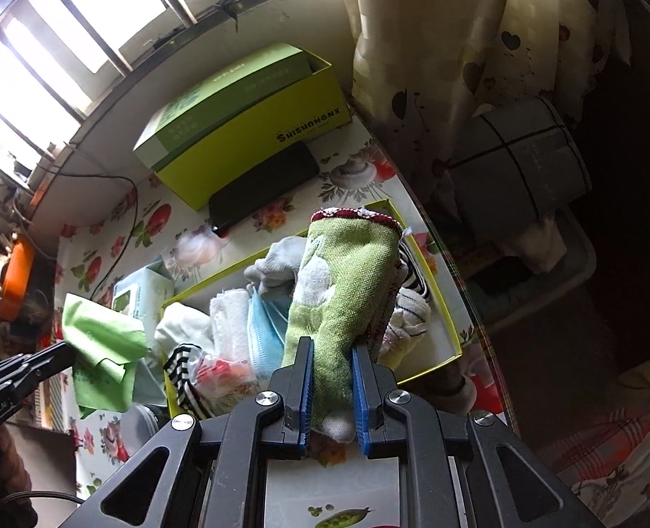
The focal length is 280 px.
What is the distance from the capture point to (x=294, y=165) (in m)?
0.342

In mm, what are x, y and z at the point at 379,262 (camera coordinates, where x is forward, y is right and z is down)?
(120, 24, -1)

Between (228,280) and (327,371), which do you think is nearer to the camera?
(327,371)

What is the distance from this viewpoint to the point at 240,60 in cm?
32.2

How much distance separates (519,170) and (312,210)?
1.332 feet

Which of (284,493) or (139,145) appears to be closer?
(284,493)

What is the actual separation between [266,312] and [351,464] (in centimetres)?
15.5

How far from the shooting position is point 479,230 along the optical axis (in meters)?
0.449

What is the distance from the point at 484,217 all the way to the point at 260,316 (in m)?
0.425

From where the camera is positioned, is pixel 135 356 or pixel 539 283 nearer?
pixel 135 356

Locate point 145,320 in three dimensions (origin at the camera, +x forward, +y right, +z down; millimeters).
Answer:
(262, -205, 63)

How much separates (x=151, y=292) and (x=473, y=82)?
0.476m

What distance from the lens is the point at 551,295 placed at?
0.451 meters

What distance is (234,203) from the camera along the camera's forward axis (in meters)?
0.354

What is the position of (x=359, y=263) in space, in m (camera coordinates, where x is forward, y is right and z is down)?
(0.121, 0.015, 0.000)

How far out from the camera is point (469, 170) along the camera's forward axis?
43.5 cm

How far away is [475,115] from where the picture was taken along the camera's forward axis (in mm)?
450

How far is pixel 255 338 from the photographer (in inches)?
8.73

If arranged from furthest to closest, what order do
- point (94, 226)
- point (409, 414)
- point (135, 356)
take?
1. point (94, 226)
2. point (135, 356)
3. point (409, 414)

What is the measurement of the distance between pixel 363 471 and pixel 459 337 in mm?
141

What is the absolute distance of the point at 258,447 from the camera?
0.198 feet

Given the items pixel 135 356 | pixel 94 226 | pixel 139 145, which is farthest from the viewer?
pixel 94 226

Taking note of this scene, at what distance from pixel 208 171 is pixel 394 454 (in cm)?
38.3
